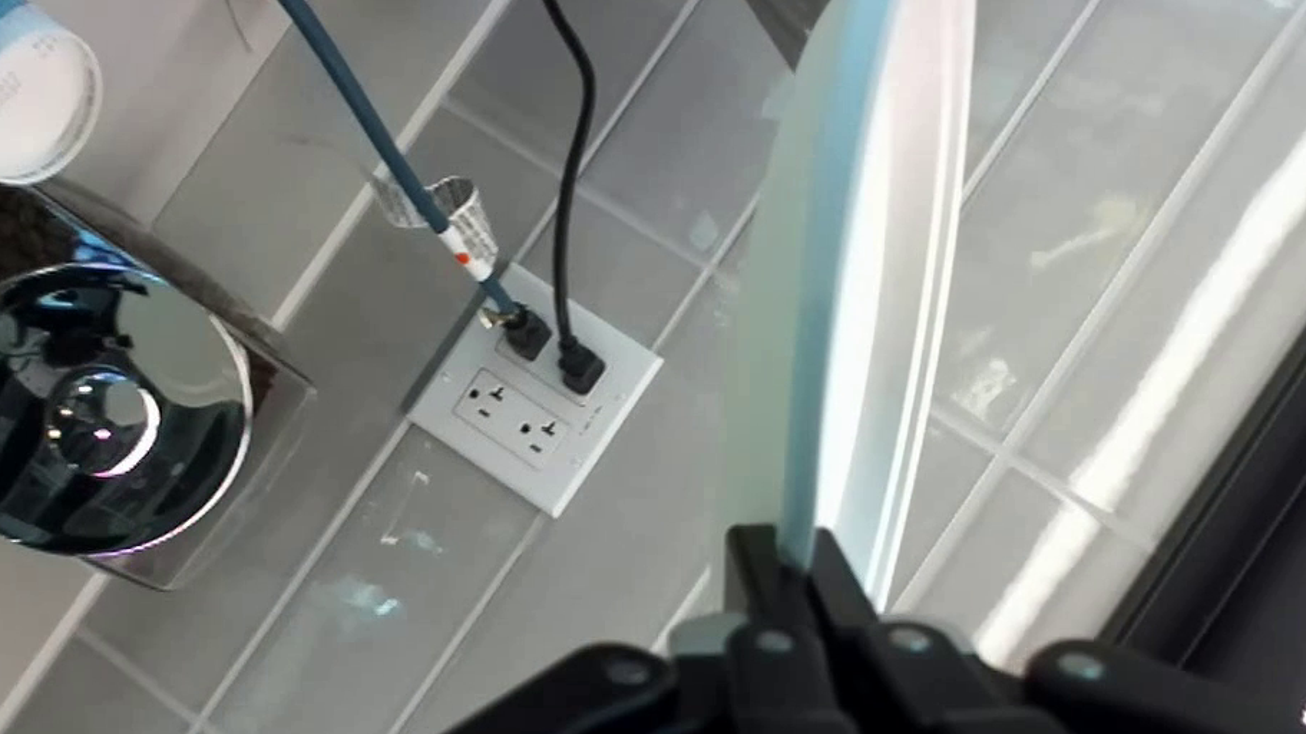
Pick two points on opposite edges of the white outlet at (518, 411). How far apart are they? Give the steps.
Actual size ≈ 11.6 cm
Opposite edges: (481, 467), (586, 311)
Size in the image = √((586 − 481)² + (467 − 311)²) = 188 px
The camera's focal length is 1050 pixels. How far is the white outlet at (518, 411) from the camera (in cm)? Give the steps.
Depth = focal length × actual size / size in the image = 1050 × 11.6 / 188 = 64.8 cm
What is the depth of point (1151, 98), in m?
0.63
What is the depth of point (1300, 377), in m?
0.60
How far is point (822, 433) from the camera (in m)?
0.16
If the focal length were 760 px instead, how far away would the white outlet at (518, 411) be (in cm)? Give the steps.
Depth = focal length × actual size / size in the image = 760 × 11.6 / 188 = 46.9 cm
